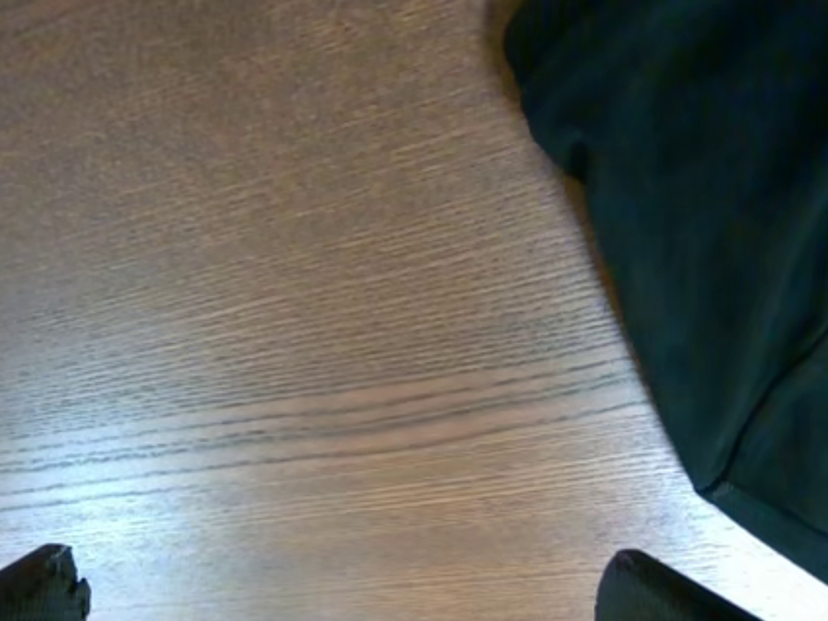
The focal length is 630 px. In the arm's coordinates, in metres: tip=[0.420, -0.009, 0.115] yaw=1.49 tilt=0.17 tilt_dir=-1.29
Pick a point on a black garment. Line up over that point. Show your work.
Black garment: at (754, 119)
Where the gripper would land: (403, 280)
Gap right in the image ~ 0.084 m
Gap up in the image ~ 0.054 m
Image right, in the arm's axes = (cos(yaw), sin(yaw)) = (cos(1.49), sin(1.49)) = (0.081, 0.997)
Image up, in the arm's axes = (-sin(yaw), cos(yaw)) = (-0.997, 0.081)
Move = gap right * image right + gap up * image up = 0.084 * (0.081, 0.997) + 0.054 * (-0.997, 0.081) = (-0.047, 0.088) m
New position = tip + move = (0.420, -0.009) + (-0.047, 0.088) = (0.373, 0.079) m
Length of the move = sqrt((-0.047)**2 + 0.088**2) = 0.100 m
Lined up before the move (within 0.02 m)? 0.100 >= 0.02, so no
